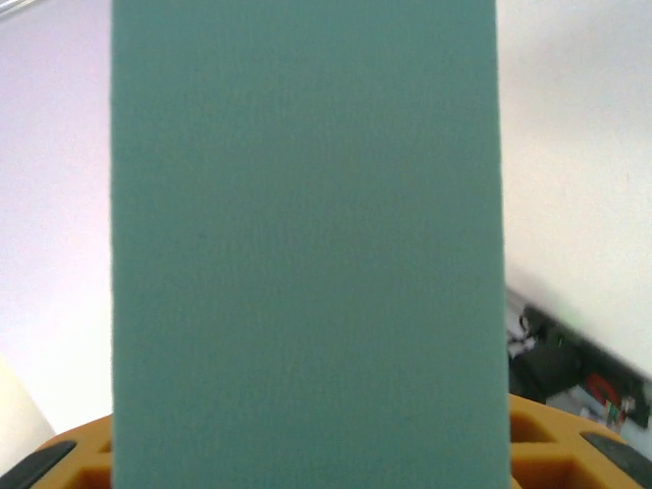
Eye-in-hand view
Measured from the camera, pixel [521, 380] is 477 millimetres away.
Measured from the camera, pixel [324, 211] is 51 millimetres away.
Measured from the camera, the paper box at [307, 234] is 50 millimetres away.
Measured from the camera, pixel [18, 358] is 685 millimetres away.
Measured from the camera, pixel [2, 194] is 613 millimetres away.
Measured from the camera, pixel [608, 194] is 311 millimetres away.
